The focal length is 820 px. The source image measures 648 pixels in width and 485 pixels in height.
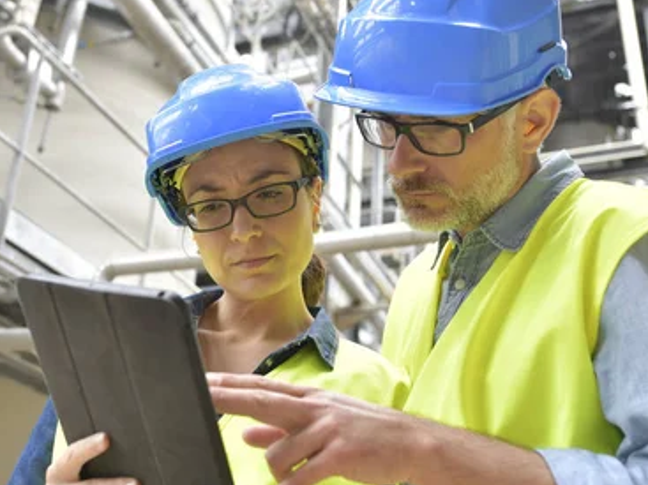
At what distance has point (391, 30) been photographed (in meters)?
1.08

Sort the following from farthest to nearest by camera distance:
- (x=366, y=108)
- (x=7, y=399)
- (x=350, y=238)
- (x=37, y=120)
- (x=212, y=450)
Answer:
(x=7, y=399), (x=37, y=120), (x=350, y=238), (x=366, y=108), (x=212, y=450)

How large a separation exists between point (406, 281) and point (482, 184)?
1.19 feet

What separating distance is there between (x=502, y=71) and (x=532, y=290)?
0.93 feet

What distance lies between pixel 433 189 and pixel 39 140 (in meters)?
4.33

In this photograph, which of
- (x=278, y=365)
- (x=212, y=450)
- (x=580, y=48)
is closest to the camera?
(x=212, y=450)

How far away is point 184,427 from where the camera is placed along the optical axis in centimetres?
79

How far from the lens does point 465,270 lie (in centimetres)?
116

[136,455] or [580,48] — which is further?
[580,48]

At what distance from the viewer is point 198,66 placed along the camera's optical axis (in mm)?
4363

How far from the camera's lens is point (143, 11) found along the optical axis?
12.8 feet

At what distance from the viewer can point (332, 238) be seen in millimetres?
3543

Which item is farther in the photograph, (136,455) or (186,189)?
(186,189)

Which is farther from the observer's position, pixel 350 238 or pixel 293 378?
pixel 350 238

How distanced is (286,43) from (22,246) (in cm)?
337

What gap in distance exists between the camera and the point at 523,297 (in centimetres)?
97

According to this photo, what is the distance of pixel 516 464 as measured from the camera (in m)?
0.76

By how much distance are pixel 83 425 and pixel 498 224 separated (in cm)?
57

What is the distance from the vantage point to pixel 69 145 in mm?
4946

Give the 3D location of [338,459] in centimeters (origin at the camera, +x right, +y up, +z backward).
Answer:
(1, -19, -74)

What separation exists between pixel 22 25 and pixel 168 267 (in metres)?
1.29

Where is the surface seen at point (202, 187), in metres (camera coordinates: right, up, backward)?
(-0.19, 0.09, -1.28)

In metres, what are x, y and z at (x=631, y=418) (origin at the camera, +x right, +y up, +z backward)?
(0.29, -0.17, -0.80)
